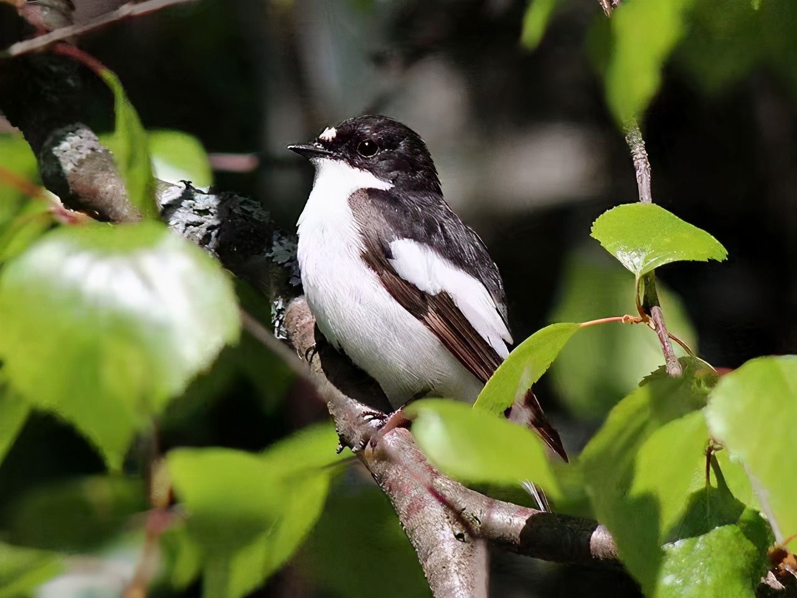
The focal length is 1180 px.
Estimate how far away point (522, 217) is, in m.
0.380
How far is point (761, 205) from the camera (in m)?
0.328
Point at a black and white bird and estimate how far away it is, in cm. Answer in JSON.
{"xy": [398, 269], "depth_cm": 33.1}
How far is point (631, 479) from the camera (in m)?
0.203
